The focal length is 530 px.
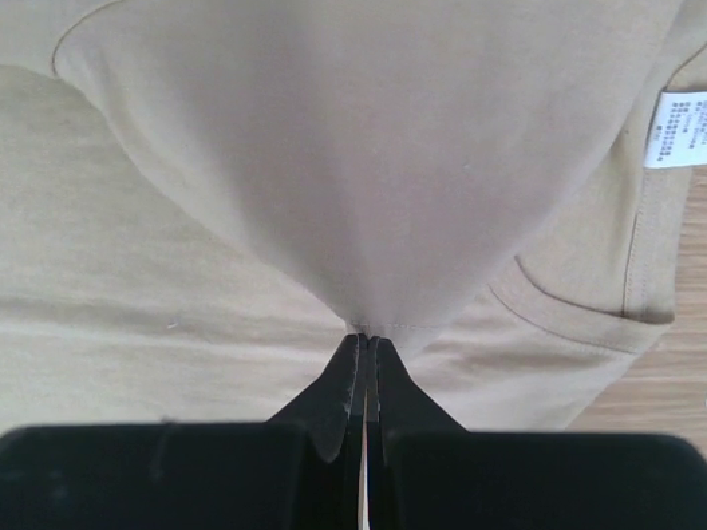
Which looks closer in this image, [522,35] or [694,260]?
[522,35]

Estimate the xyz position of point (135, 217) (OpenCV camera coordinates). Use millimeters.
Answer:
(-90, -20, 222)

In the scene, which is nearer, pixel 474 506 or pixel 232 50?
pixel 474 506

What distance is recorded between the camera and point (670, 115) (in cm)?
20.4

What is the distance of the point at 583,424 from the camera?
11.59 inches

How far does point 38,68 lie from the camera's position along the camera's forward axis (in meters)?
0.190

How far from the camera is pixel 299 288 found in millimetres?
241

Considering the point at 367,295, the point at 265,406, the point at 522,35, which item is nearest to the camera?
the point at 522,35

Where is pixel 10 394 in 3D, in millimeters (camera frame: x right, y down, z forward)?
(-171, 65, 265)

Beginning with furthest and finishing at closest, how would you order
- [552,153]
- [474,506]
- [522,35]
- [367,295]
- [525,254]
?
1. [525,254]
2. [367,295]
3. [552,153]
4. [522,35]
5. [474,506]

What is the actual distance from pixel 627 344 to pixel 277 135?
0.198 m

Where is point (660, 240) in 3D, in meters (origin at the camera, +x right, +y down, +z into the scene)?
(0.142, -0.011, 0.235)

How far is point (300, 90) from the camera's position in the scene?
186mm

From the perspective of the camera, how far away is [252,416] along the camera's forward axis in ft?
0.915

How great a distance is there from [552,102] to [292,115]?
9.3 cm

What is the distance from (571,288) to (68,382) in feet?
0.822

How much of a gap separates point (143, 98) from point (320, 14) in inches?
2.71

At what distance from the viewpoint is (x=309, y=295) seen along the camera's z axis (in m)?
0.243

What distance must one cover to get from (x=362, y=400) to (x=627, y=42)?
0.158 meters

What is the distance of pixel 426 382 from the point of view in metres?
0.272

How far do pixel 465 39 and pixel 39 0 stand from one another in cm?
13.9

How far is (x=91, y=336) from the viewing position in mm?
250
